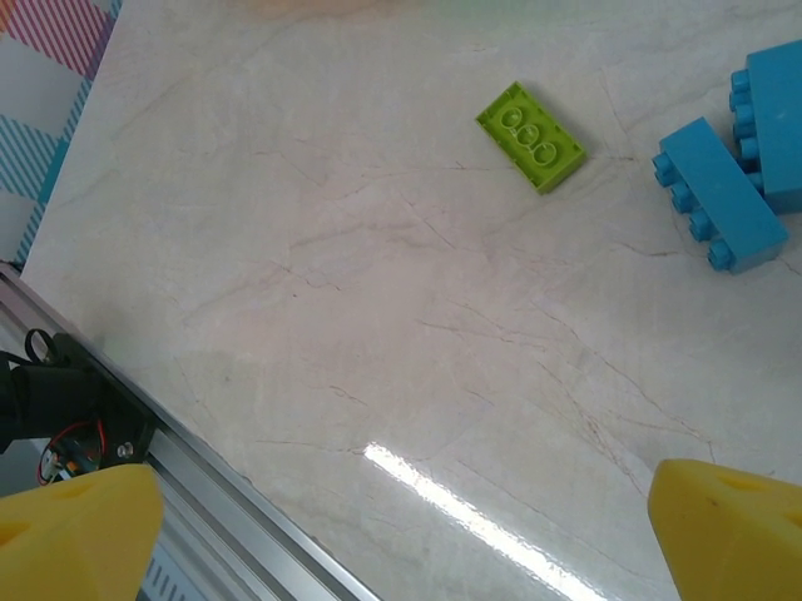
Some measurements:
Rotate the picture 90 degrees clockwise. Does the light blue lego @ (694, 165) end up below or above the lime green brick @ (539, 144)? below
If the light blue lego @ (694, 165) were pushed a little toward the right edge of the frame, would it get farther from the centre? yes
